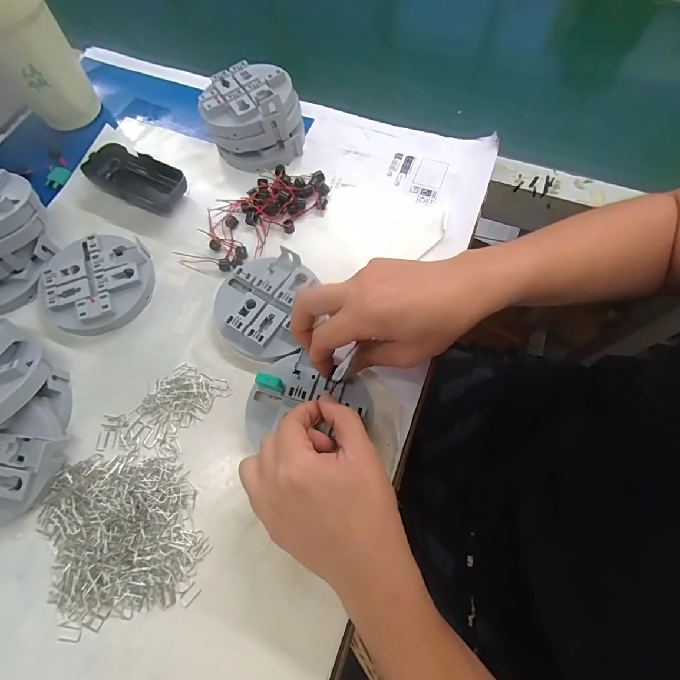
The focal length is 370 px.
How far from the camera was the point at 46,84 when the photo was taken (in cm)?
40.1

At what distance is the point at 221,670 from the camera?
0.260 metres

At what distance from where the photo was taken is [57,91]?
16.14 inches

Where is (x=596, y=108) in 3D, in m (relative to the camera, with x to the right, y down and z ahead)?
(0.531, -0.479, 0.769)

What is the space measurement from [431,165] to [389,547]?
0.385 m

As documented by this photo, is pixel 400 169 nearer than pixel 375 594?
No

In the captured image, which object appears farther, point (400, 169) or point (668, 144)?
point (668, 144)

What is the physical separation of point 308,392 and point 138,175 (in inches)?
12.60

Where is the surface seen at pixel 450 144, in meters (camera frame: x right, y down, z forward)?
(0.127, -0.226, 0.428)

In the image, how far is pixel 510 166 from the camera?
42.0cm

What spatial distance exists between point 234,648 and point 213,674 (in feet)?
0.068

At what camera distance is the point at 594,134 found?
32.29 inches

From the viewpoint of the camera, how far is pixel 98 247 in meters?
0.366

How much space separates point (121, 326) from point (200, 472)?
0.162m

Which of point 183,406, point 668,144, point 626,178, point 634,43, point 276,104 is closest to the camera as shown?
point 183,406

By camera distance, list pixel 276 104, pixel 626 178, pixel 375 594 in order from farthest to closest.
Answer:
pixel 626 178 → pixel 276 104 → pixel 375 594

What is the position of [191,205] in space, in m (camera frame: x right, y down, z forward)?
(-0.164, -0.148, 0.411)

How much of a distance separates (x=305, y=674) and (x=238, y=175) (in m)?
0.460

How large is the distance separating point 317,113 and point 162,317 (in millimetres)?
308

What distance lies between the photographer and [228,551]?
11.31 inches

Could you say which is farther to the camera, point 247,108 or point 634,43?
point 634,43

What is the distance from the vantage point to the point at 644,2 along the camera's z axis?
566 millimetres

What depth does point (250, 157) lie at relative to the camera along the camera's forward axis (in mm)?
415
